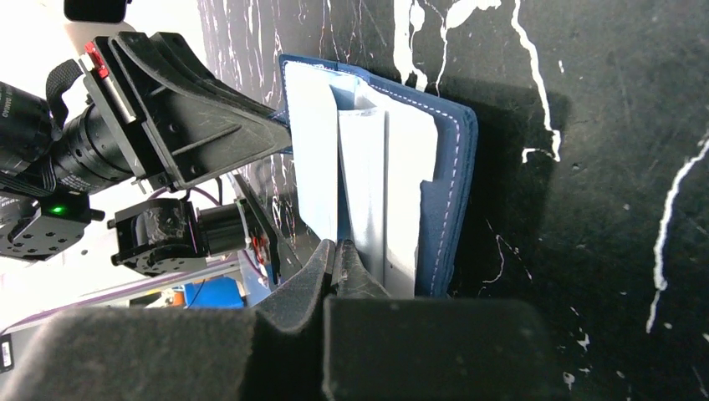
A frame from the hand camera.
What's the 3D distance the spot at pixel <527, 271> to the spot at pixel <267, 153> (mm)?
Looks like 172 mm.

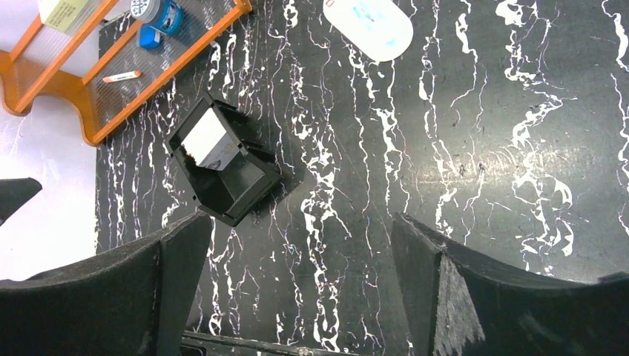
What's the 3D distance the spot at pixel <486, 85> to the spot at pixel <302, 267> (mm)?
Looks like 344 mm.

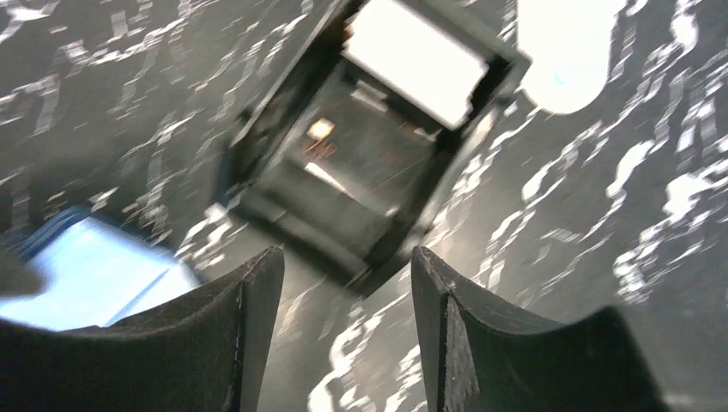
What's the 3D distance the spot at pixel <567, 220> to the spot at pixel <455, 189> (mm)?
Looks like 96 mm.

